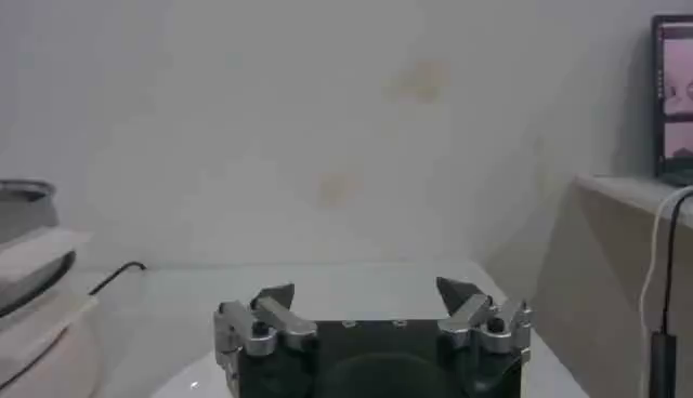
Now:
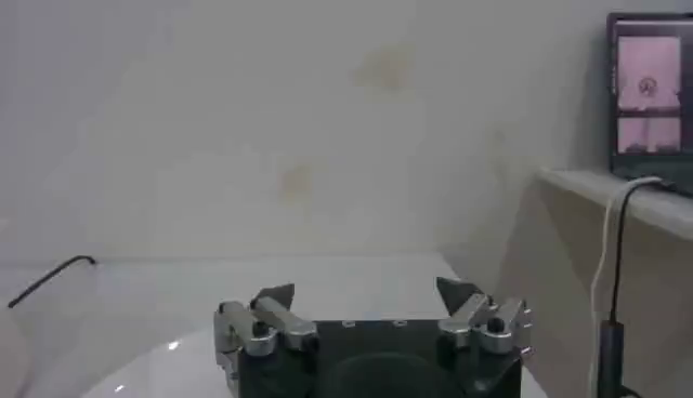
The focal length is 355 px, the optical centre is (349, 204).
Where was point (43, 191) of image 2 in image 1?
[101, 202]
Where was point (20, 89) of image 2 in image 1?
[84, 108]
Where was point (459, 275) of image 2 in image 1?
[497, 282]
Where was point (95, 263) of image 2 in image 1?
[145, 269]
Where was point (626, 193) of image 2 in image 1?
[676, 201]
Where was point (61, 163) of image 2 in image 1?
[116, 176]
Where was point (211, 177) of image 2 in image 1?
[253, 188]
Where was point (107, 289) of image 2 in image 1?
[158, 294]
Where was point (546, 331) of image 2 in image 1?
[587, 342]
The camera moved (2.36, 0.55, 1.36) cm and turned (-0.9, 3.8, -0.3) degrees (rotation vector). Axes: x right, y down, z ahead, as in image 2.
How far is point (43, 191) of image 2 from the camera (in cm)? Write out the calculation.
In image 1: (101, 202)
Lens distortion: small
With the camera's turn undone = (101, 202) rotated by (0.9, -3.8, 0.3) degrees = (64, 195)
Shift in x = 64 - 43 = 21 px
Pixels from centre = 64 - 349 = -285 px
Depth = (focal length · move right - pixels from centre · move ahead) / shift = (355 · 2.36 - (-285) · 1.36) / 21 = (837.8 - (-387.6)) / 21 = 1225.4 / 21 = 58.4 cm
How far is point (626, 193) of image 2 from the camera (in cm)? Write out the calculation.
In image 1: (676, 201)
Lens distortion: small
With the camera's turn undone = (676, 201) rotated by (0.9, -3.8, 0.3) degrees = (635, 197)
Shift in x = 635 - 626 = 9 px, too small to triangulate
Estimated depth ≈ 45.7 cm
